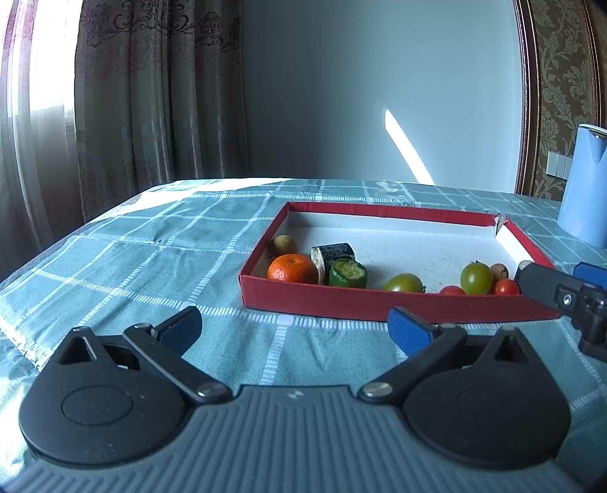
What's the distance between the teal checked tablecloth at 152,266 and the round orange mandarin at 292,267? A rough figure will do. 7 in
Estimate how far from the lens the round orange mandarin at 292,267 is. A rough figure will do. 9 in
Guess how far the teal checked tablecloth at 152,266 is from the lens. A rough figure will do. 12 in
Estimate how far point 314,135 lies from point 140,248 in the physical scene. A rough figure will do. 40 in
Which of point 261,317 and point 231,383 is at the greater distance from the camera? point 261,317
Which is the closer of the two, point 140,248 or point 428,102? point 140,248
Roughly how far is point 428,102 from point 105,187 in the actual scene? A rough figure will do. 48 in
